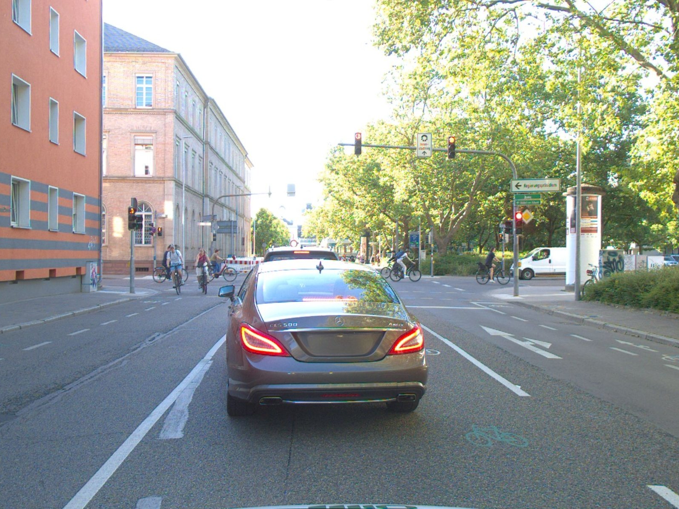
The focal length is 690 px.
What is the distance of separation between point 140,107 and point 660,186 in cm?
3342

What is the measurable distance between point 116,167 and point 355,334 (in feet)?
135

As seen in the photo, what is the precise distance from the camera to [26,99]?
20234mm

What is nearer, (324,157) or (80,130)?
(80,130)

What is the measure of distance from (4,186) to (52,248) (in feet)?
12.8

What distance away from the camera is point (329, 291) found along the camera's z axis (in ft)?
18.8

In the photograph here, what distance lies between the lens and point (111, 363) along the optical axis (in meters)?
9.67

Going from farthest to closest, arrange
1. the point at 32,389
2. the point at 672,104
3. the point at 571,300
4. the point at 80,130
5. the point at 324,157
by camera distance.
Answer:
the point at 324,157, the point at 80,130, the point at 571,300, the point at 672,104, the point at 32,389

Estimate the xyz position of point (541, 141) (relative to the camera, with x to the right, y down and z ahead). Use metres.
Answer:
(13.99, -7.47, 47.69)

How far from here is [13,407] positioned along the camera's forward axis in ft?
22.9

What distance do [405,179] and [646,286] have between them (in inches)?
1408

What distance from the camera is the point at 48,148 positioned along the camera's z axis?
2166cm

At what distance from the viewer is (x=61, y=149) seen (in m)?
22.8

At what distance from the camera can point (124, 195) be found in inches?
1726

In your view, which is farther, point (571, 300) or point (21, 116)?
point (571, 300)

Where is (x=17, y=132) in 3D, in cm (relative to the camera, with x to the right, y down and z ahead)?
(-915, -330, 1925)

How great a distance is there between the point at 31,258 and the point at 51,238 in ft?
5.73

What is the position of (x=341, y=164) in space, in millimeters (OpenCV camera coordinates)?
(247, -8983, 71687)

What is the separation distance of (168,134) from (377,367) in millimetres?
40746

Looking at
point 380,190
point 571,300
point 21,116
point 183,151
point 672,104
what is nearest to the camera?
point 672,104

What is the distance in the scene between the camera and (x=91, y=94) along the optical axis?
84.4ft

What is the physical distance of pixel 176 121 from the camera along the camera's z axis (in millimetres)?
44712

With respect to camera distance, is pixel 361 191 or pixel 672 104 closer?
pixel 672 104
